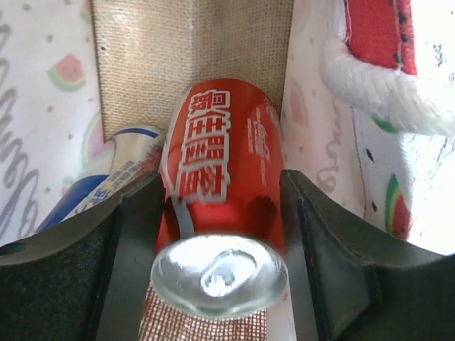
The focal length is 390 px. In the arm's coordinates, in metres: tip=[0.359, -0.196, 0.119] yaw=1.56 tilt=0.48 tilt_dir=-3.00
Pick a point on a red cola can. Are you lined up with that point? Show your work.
Red cola can: at (218, 269)
Where the gripper would land: (221, 179)
Error right in the image ~ 0.000 m
Error up in the image ~ -0.024 m
Image right, in the arm's axes = (cos(yaw), sin(yaw)) = (cos(1.56), sin(1.56)) = (0.011, 1.000)
Image up, in the arm's axes = (-sin(yaw), cos(yaw)) = (-1.000, 0.011)
Move = error right * image right + error up * image up = 0.000 * (0.011, 1.000) + (-0.024) * (-1.000, 0.011) = (0.024, 0.000) m
New position = tip + move = (0.359, -0.196) + (0.024, 0.000) = (0.383, -0.196) m
Distance to move = sqrt(0.024**2 + 0.000**2) = 0.024 m
Lined up (within 0.02 m)? 0.024 >= 0.02, so no
